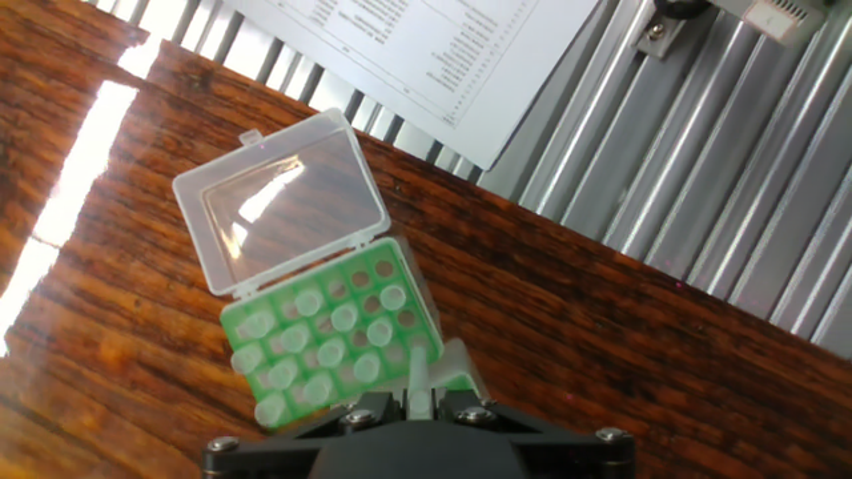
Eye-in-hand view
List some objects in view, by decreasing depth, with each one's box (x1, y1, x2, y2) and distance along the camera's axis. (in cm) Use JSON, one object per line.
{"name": "white printed paper", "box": [226, 0, 595, 170], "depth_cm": 50.5}
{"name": "metal bracket", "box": [635, 12, 686, 60], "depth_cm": 49.5}
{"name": "green tube rack box", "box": [173, 110, 443, 428], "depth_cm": 48.1}

